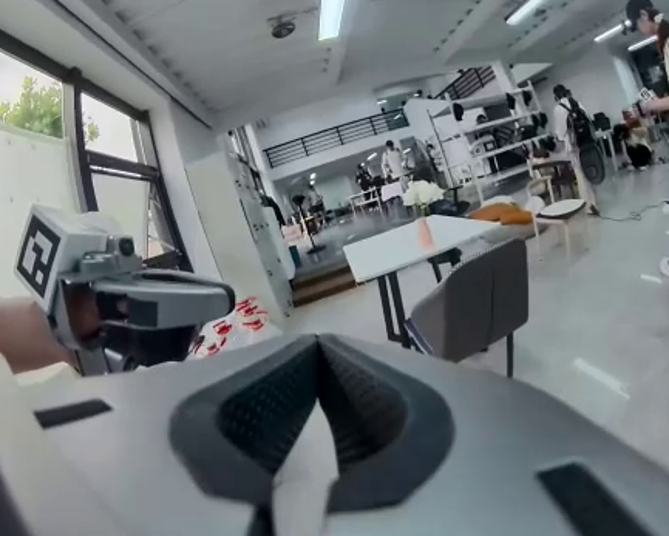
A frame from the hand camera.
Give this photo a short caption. A gripper's view of a busy, white-walled workspace.
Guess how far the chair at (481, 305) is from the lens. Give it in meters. 0.68 m
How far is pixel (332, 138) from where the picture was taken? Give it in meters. 3.93 m
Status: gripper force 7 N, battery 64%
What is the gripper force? 7 N
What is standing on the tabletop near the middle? It's a pinkish vase holding white flowers.
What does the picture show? A wide, tilted view past a gripper into a bright indoor space with a white table, chairs, large windows and several people in the background.
